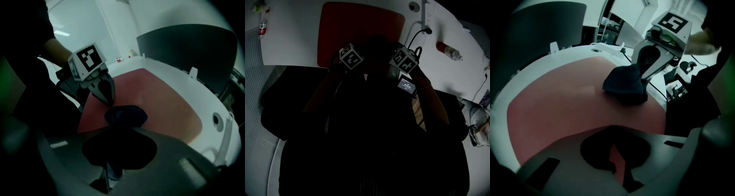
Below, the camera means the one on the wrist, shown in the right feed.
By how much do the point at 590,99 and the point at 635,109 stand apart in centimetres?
11.6

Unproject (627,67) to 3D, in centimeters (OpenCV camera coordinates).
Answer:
(3.0, -6.2, 10.7)

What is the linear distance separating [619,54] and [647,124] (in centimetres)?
36.2

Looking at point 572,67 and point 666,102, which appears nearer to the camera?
point 572,67

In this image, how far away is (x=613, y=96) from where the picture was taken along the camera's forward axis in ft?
0.465

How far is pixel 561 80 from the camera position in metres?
0.118

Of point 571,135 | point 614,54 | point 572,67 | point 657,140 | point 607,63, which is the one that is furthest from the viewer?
point 614,54

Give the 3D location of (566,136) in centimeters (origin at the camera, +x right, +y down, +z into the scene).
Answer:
(-7.7, 6.6, 7.1)

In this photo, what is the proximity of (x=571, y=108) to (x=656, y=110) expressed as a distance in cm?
24.5

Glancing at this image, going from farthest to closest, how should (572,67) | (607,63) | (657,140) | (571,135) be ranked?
(607,63) → (572,67) → (657,140) → (571,135)

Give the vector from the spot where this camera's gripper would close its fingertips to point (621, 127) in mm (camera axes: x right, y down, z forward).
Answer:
(11, 7, 1)

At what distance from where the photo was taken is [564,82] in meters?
0.118

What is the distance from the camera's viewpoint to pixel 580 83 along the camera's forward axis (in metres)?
0.131

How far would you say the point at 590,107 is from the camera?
0.111m

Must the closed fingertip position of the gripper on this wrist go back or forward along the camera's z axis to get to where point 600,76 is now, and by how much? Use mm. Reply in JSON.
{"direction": "forward", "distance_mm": 54}

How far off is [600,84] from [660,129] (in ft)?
0.735

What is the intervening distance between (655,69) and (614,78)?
0.293 feet

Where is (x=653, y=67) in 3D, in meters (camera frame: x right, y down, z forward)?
(0.087, -0.063, 0.099)

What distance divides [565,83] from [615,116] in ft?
0.474

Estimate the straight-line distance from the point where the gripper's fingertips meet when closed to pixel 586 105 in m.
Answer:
0.072

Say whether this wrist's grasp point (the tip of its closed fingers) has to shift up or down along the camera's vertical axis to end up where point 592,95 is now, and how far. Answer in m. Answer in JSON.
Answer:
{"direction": "up", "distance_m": 0.059}

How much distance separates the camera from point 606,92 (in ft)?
0.465

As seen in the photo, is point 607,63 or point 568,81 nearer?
point 568,81

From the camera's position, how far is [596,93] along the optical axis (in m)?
0.131

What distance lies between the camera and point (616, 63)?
0.814ft

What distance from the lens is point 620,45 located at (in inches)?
18.73
